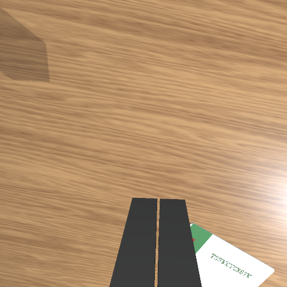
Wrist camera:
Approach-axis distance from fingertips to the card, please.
7 cm

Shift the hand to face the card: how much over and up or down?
right: 6 cm, then down: 9 cm

